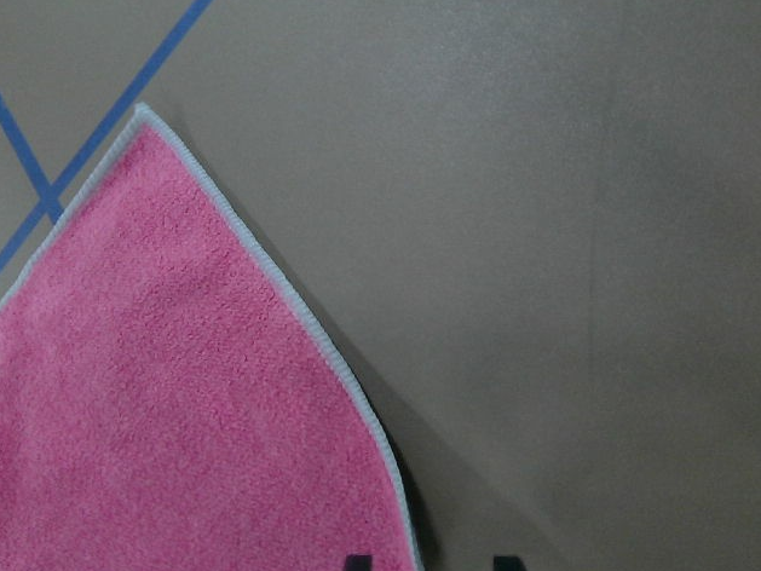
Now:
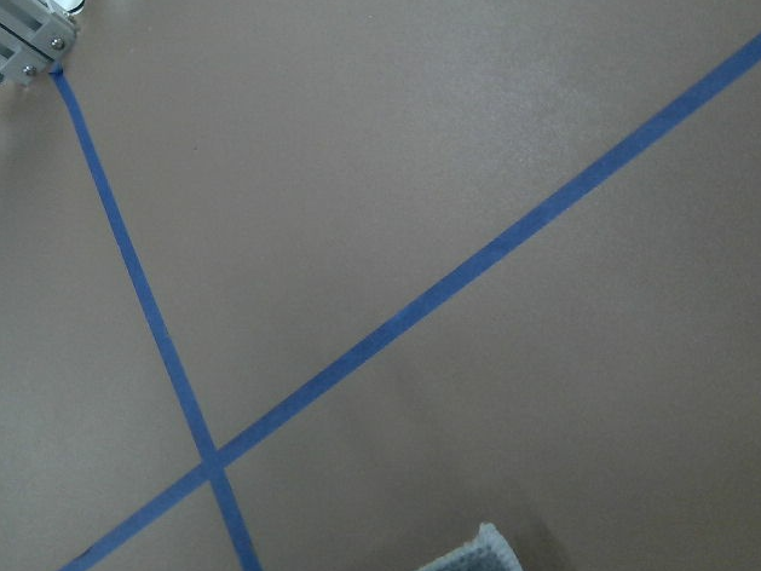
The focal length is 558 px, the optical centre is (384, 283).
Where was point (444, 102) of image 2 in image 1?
out of view
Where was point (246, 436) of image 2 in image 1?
[73, 165]
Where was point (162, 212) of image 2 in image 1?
out of view
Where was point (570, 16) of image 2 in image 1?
out of view
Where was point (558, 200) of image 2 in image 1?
out of view
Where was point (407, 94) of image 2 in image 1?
out of view
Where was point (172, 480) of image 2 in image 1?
[18, 227]
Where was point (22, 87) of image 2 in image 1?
out of view
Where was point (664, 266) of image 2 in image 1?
out of view
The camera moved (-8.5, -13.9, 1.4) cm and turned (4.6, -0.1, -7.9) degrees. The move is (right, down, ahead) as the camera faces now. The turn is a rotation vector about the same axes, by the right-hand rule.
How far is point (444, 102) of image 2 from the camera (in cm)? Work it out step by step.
Same point in image 1: out of view, so can't triangulate
Depth by eye ≈ 29.7 cm
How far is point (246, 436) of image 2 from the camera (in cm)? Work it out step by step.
Same point in image 1: (73, 165)
Lens distortion: small
With the camera's turn undone = (73, 165) rotated by (-4.6, 0.1, 7.9) degrees = (95, 170)
Parallax in y = 170 - 436 = -266 px
Pixels from centre = 170 - 283 = -113 px
Depth = (focal length * move down - pixels from centre * move ahead) / parallax = (558 * (-13.9) - (-113) * 1.4) / (-266) = (-7756.2 - (-158.2)) / (-266) = -7598 / (-266) = 28.6 cm
